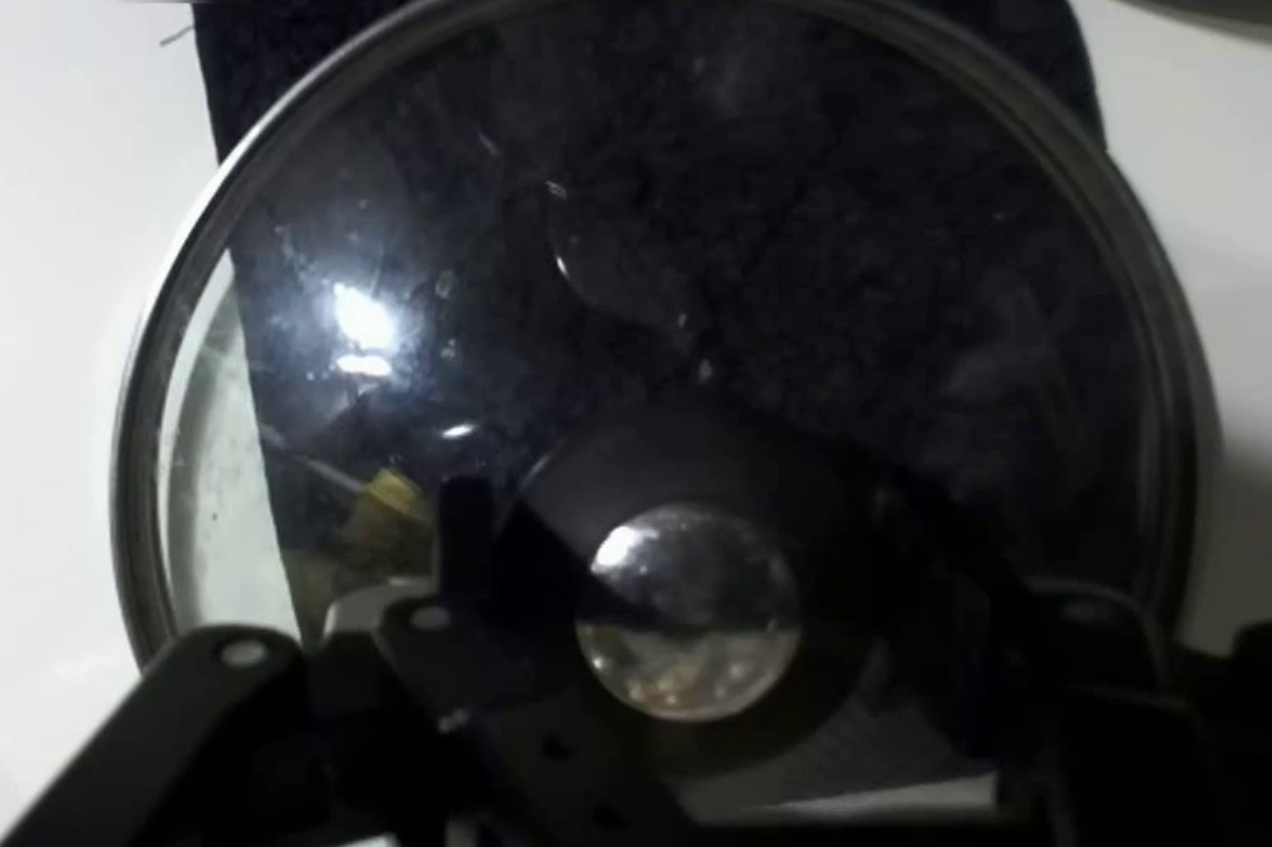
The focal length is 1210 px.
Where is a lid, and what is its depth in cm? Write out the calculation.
Pixel: (663, 180)
Edge pixels: (153, 306), (1166, 269)
Apparent size = √((1166 − 153)² + (306 − 269)²) = 1014 px
Actual size ≈ 17.0 cm
Distance = focal length × actual size / apparent size = 1210 × 17.0 / 1014 = 20.3 cm
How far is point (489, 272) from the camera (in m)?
0.202
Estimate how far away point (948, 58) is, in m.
0.197
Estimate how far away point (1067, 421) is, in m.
0.208
